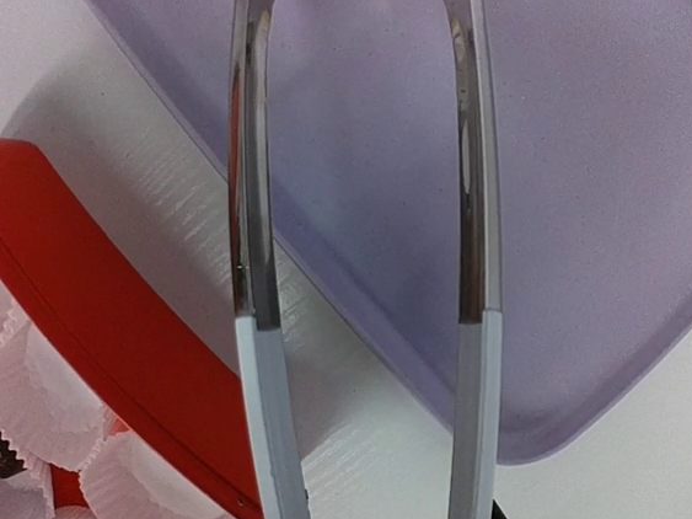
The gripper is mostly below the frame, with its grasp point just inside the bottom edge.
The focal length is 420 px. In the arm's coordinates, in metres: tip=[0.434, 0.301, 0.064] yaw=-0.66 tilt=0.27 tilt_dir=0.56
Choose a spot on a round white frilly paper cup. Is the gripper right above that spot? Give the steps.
Round white frilly paper cup: pixel (53, 416)
Spot straight below the gripper: (365, 399)
Gap right in the picture ≈ -0.133 m
Gap up in the picture ≈ -0.005 m
Picture right, in the arm's axes = (cos(yaw), sin(yaw)) = (cos(-0.66), sin(-0.66)) = (0.790, -0.613)
Picture up, in the arm's axes = (-sin(yaw), cos(yaw)) = (0.613, 0.790)
Move = gap right × picture right + gap up × picture up = -0.133 × (0.790, -0.613) + (-0.005) × (0.613, 0.790) = (-0.108, 0.078) m
Target = tip + move = (0.434, 0.301) + (-0.108, 0.078) = (0.326, 0.379) m
Length of the move = √((-0.108)² + 0.078²) = 0.133 m
Lined up (within 0.02 m)? 0.133 ≥ 0.02, so no
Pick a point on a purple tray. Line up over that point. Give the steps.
Purple tray: pixel (643, 137)
Spot straight below the gripper: (365, 399)
Gap right in the picture ≈ 0.112 m
Gap up in the picture ≈ 0.101 m
Picture right, in the arm's axes = (cos(yaw), sin(yaw)) = (cos(-0.66), sin(-0.66)) = (0.790, -0.613)
Picture up, in the arm's axes = (-sin(yaw), cos(yaw)) = (0.613, 0.790)
Move = gap right × picture right + gap up × picture up = 0.112 × (0.790, -0.613) + 0.101 × (0.613, 0.790) = (0.150, 0.011) m
Target = tip + move = (0.434, 0.301) + (0.150, 0.011) = (0.584, 0.312) m
Length of the move = √(0.150² + 0.011²) = 0.150 m
Lined up already (within 0.02 m)? 0.150 ≥ 0.02, so no
